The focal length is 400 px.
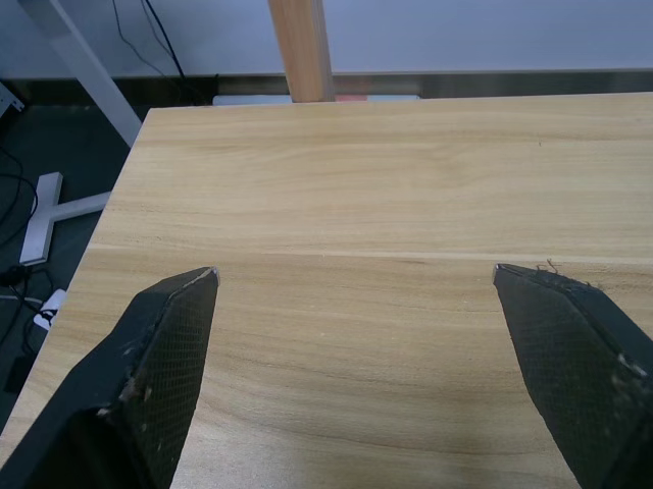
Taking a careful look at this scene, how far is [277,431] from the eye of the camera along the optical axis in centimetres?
14.1

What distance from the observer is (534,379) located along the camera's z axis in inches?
3.39

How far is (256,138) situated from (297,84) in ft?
0.14

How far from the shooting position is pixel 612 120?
0.20 meters

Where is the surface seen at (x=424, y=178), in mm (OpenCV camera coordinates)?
(48, -30, 191)

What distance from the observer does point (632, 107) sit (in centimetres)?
19.8

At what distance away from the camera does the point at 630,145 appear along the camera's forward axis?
0.18 m

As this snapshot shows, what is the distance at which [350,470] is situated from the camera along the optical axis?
0.432 feet

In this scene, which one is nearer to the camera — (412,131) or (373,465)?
(373,465)

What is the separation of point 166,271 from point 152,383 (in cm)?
12.9

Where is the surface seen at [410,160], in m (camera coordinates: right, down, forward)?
(0.042, -0.041, 0.198)

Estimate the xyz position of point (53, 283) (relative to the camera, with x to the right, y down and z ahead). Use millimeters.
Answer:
(-665, 102, 973)

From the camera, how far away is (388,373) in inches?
5.75

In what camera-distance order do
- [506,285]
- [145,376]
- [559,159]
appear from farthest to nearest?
1. [559,159]
2. [506,285]
3. [145,376]

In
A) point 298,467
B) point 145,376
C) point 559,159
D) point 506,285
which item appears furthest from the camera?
point 559,159

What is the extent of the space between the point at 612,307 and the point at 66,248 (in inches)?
47.06

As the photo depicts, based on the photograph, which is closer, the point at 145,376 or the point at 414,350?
the point at 145,376

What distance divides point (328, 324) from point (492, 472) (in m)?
0.07

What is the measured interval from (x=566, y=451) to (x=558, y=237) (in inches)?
4.45

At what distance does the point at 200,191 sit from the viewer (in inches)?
8.14

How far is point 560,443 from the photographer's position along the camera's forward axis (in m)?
0.07

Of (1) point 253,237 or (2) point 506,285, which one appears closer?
(2) point 506,285
